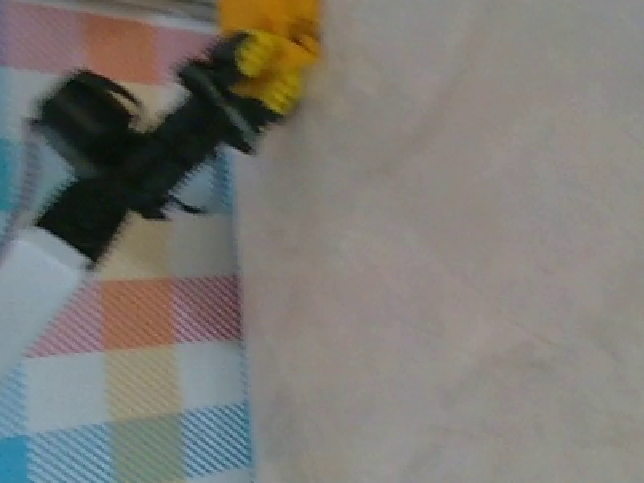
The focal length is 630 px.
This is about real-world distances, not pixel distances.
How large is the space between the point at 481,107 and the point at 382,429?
0.896 feet

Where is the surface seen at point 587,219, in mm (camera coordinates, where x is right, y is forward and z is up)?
(141, 322, 12)

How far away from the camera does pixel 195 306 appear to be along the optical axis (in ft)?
2.813

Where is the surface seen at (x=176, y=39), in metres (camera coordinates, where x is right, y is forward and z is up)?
(-0.200, 0.922, 0.280)

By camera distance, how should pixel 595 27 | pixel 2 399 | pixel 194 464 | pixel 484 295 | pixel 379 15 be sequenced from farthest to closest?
pixel 194 464, pixel 2 399, pixel 379 15, pixel 484 295, pixel 595 27

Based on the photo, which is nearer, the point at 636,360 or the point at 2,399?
the point at 636,360

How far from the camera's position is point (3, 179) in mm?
790

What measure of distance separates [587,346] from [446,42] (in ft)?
0.747

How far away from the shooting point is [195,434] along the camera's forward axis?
82.7 cm

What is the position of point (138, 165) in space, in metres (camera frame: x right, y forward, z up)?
(-0.155, 0.559, 0.064)

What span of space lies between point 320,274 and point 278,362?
0.153 m

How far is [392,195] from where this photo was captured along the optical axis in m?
0.494

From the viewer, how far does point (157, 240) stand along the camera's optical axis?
85.3 centimetres

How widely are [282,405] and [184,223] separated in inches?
11.79

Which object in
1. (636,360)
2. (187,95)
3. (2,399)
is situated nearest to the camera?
(636,360)

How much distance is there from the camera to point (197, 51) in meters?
0.926

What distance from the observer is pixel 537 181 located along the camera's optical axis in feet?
1.165

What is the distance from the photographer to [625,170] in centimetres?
30.0

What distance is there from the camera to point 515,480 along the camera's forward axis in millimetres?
372

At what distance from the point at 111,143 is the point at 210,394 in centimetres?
40.7

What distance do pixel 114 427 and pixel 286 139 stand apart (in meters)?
0.416

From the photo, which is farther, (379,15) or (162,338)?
(162,338)

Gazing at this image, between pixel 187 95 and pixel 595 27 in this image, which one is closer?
pixel 595 27
